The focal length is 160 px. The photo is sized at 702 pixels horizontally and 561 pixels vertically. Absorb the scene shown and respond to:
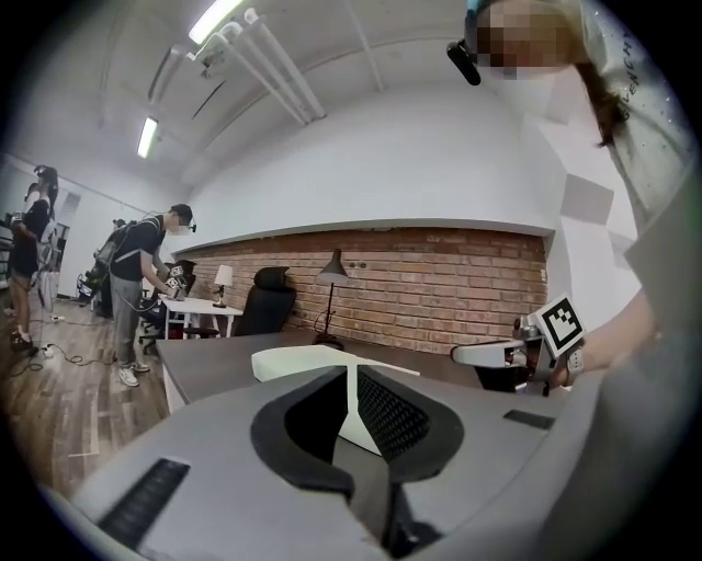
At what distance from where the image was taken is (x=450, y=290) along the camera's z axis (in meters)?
0.793

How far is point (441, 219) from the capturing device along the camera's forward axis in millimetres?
755

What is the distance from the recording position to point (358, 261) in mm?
1017

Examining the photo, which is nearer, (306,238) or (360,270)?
(360,270)

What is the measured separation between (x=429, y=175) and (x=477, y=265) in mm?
567

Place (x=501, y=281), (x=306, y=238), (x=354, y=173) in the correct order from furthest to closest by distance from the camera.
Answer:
(x=306, y=238)
(x=354, y=173)
(x=501, y=281)

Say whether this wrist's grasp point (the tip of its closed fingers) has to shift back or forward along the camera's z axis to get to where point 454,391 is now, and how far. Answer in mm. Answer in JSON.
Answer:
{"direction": "back", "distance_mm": 47}

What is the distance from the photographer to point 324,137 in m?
1.202

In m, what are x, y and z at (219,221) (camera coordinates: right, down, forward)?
(-1.590, -0.720, 1.627)

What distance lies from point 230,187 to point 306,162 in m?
1.331

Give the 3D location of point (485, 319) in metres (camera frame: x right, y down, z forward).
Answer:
(0.679, 0.194, 0.701)

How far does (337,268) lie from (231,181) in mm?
2301

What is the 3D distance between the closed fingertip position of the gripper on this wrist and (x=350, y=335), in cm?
87.6

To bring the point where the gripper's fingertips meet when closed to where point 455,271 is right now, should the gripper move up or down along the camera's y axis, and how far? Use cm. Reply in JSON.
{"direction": "up", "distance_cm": 10.8}

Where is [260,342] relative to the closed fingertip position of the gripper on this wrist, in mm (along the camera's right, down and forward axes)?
(-392, 204, 513)

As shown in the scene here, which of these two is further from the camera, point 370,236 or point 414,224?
point 370,236

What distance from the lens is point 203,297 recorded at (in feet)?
5.674

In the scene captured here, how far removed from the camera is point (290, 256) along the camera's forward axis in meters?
1.237

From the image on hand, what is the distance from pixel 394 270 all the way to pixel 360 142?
0.998 m

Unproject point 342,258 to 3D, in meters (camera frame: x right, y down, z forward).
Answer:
(-0.059, -0.152, 1.061)

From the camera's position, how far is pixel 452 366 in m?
0.576

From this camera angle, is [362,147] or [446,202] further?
[362,147]

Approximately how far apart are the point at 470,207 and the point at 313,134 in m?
1.558

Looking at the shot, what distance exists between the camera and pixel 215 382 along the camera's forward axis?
26.4 centimetres

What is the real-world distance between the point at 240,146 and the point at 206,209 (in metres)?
1.156

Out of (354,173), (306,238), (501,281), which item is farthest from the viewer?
(306,238)

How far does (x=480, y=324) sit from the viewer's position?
0.704 m
